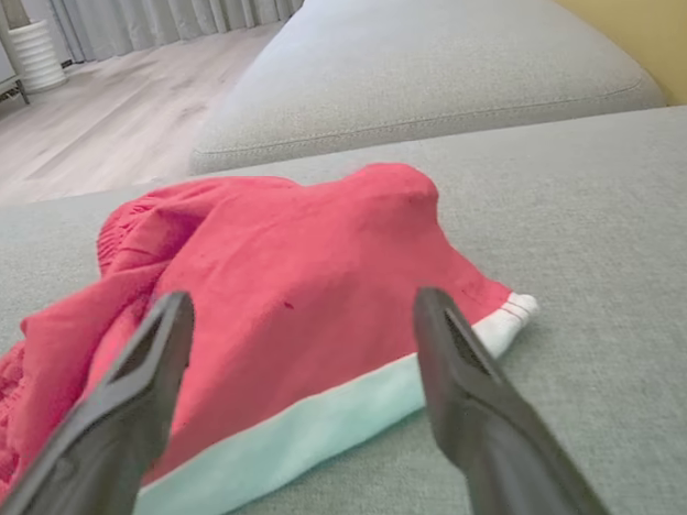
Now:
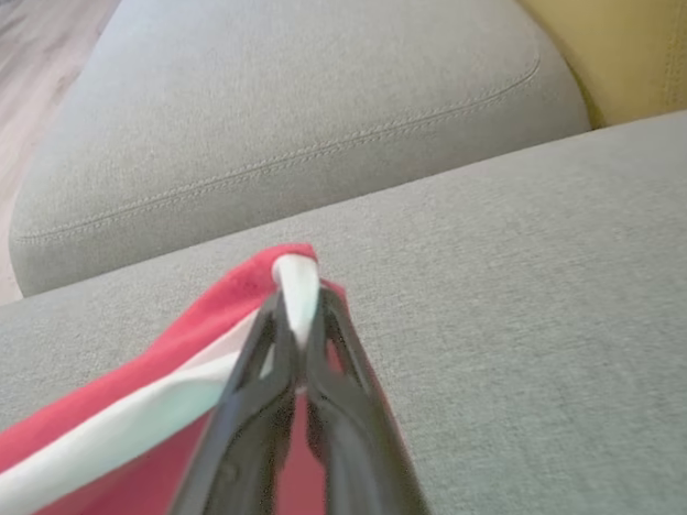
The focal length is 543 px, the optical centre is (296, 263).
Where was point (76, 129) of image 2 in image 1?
[255, 91]
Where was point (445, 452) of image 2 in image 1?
[581, 193]
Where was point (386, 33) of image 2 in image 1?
[519, 51]
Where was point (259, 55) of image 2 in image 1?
[413, 55]
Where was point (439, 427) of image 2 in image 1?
[576, 185]
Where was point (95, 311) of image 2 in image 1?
[302, 158]
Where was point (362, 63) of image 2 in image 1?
[499, 65]
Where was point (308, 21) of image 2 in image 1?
[454, 41]
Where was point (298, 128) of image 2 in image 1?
[445, 98]
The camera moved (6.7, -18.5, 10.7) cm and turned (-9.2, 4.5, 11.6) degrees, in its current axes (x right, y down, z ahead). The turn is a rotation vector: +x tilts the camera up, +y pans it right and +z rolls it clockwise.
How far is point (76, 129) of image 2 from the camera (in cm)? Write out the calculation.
Same point in image 1: (255, 91)
Lens distortion: small
Corrected for the turn = (255, 91) rotated by (9.2, -4.5, -11.6) degrees = (162, 4)
Shift in y = 4 − 129 = -125 px
Pixels from centre = 4 − 263 = -259 px
Depth = (focal length × move down − pixels from centre × move ahead) ÷ shift = (543 × (-18.5) − (-259) × 10.7) ÷ (-125) = (-10045.5 − (-2771.3)) ÷ (-125) = -7274.2 ÷ (-125) = 58.2 cm
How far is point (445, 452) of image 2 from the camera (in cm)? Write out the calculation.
Same point in image 1: (581, 193)
Lens distortion: small
Corrected for the turn = (581, 193) rotated by (9.2, -4.5, -11.6) degrees = (511, 54)
Shift in y = 54 − 452 = -398 px
Pixels from centre = 54 − 263 = -209 px
Depth = (focal length × move down − pixels from centre × move ahead) ÷ shift = (543 × (-18.5) − (-209) × 10.7) ÷ (-398) = (-10045.5 − (-2236.3)) ÷ (-398) = -7809.2 ÷ (-398) = 19.6 cm
